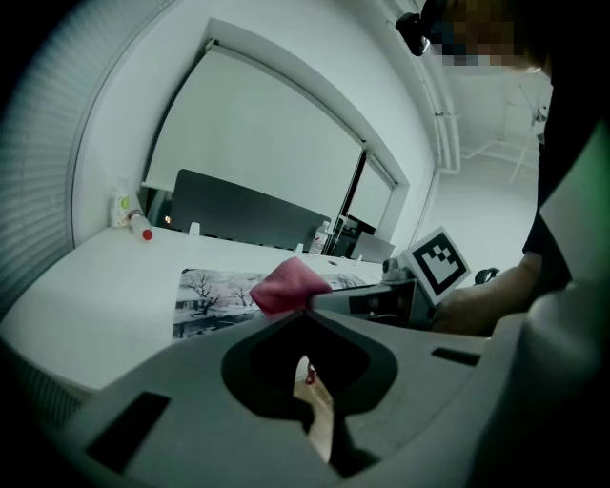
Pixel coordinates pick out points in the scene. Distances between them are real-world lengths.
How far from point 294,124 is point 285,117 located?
0.213 feet

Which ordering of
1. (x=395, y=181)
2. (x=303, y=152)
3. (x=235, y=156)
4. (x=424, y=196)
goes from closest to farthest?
(x=235, y=156)
(x=303, y=152)
(x=395, y=181)
(x=424, y=196)

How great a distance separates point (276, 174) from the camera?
78.6cm

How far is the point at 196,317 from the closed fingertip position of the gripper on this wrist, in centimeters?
25.0

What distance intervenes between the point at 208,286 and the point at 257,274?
0.545 feet

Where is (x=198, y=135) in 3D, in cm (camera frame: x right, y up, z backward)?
(-50.0, 50.2, -49.7)

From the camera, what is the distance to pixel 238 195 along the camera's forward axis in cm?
55.8

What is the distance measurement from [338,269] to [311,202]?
0.494m

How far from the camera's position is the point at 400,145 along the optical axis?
1139 mm

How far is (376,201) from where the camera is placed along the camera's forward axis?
1536mm

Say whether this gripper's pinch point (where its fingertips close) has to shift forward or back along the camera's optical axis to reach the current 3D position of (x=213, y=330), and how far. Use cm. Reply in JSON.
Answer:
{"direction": "forward", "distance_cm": 9.8}

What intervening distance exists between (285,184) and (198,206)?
1.664 feet

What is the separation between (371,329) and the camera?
0.071m

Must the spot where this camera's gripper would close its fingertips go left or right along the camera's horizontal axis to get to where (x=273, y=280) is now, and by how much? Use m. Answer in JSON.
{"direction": "left", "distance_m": 0.046}

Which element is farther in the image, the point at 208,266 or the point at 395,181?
the point at 395,181

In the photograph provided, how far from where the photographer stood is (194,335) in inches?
7.05

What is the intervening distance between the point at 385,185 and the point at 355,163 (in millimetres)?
711

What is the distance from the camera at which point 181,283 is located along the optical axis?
0.887 feet

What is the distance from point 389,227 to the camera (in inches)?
64.69

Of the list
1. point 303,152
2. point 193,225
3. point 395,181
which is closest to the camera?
point 193,225

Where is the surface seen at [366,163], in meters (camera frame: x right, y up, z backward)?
(0.599, 0.760, -1.233)

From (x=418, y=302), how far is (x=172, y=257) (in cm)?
54.5

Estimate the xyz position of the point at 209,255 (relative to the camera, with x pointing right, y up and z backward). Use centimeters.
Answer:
(-32.4, -4.8, -43.8)

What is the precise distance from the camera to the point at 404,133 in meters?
1.127

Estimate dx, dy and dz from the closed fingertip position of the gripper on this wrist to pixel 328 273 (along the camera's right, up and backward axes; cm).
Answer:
(10.9, -10.1, -58.5)

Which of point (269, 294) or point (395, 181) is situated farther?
point (395, 181)

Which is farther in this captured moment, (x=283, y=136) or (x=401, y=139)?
(x=401, y=139)
